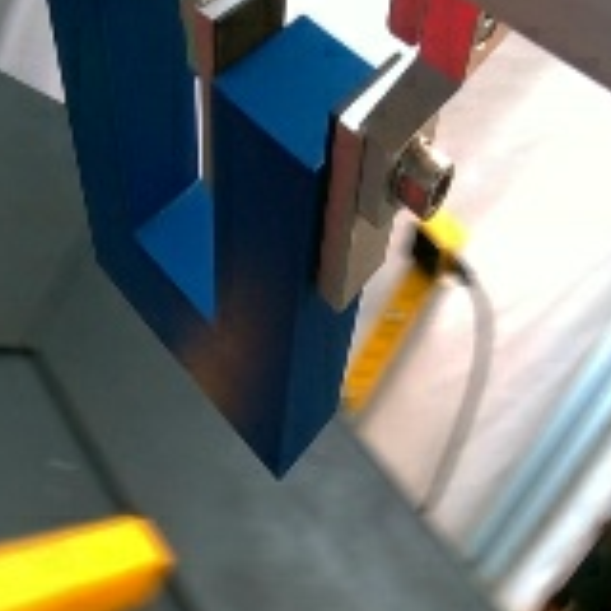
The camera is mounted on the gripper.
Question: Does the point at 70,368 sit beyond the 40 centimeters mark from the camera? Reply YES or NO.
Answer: YES

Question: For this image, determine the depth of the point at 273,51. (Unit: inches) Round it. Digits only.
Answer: 5

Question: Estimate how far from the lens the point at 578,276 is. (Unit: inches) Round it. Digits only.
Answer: 23

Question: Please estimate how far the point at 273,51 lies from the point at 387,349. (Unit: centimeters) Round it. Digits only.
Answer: 50

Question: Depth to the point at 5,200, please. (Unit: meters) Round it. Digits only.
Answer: 0.56

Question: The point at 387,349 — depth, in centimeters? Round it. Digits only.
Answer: 62

